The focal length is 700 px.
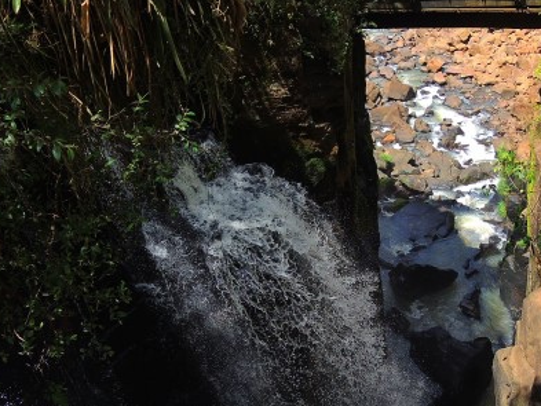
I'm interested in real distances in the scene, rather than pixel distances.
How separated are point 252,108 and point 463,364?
646 cm

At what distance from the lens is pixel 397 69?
27901 mm

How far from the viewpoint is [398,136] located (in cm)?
2321

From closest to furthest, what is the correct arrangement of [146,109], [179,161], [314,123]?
1. [146,109]
2. [179,161]
3. [314,123]

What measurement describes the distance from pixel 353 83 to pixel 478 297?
236 inches

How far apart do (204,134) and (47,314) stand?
15.7 feet

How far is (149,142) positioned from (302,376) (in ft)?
19.6

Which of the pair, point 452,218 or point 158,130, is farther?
point 452,218

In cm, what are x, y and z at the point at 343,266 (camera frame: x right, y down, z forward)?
(135, 117, 1284)

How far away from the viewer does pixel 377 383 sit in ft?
43.0

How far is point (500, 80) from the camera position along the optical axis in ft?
84.7

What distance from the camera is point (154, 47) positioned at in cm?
666

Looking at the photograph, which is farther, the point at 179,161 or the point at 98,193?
the point at 179,161

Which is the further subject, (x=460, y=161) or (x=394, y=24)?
(x=460, y=161)

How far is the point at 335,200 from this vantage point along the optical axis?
13.2 m

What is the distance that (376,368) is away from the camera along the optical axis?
1310 centimetres

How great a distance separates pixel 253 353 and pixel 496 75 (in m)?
18.7

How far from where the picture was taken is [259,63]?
11614 millimetres

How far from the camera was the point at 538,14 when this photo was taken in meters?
13.9

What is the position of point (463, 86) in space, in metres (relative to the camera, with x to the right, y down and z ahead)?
(7.29, -4.43, 26.28)

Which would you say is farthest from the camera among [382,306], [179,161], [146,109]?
[382,306]

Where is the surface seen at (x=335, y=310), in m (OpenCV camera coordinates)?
(1.15, 1.91, 12.32)

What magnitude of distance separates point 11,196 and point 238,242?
454 centimetres
